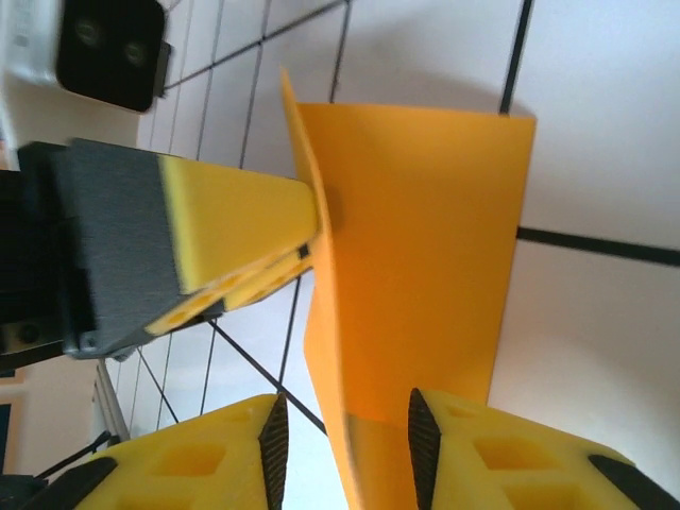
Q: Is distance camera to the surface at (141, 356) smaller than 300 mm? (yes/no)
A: no
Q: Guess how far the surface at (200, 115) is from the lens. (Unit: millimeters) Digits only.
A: 375
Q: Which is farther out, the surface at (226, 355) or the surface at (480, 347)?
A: surface at (226, 355)
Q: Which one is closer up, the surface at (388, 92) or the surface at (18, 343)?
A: surface at (18, 343)
